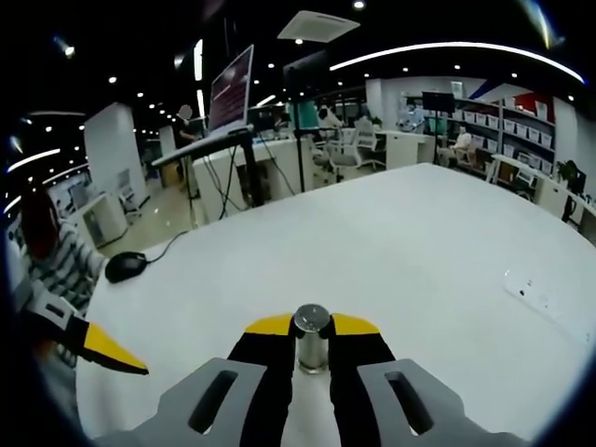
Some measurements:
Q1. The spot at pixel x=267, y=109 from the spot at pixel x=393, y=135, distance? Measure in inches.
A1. About 130.6 inches

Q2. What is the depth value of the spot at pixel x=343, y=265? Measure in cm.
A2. About 23.9 centimeters

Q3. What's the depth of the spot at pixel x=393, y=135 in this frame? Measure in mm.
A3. About 2811 millimeters

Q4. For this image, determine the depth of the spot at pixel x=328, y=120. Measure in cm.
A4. About 345.4 centimeters

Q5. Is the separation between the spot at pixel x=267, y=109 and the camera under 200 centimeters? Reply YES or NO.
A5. NO

